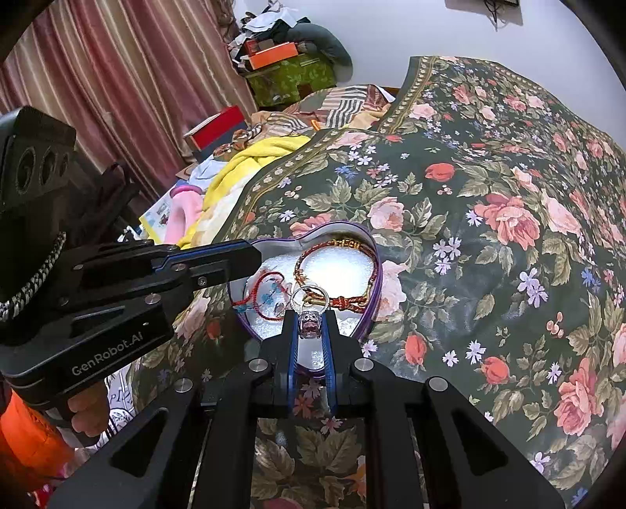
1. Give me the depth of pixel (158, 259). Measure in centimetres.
11.9
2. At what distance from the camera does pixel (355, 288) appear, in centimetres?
14.2
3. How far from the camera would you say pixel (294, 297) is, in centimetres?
14.5
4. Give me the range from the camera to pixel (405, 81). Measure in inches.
16.9
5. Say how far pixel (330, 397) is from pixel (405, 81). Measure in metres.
0.641
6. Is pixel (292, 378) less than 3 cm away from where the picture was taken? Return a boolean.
false
